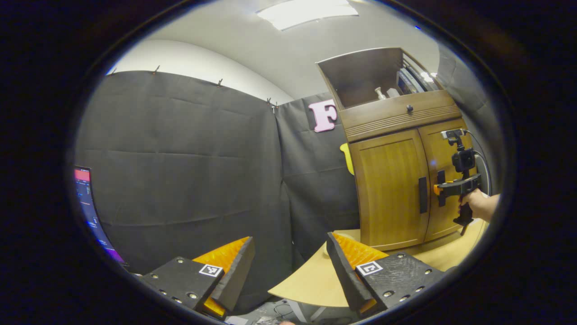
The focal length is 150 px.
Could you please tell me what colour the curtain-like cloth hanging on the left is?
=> Dark grey or black
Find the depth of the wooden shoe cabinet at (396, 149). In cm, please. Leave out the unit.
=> 31.9
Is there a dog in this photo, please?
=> No, there is no dog in view.
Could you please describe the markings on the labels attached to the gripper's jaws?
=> The labels have black-and-white square markings, like small printed tags.
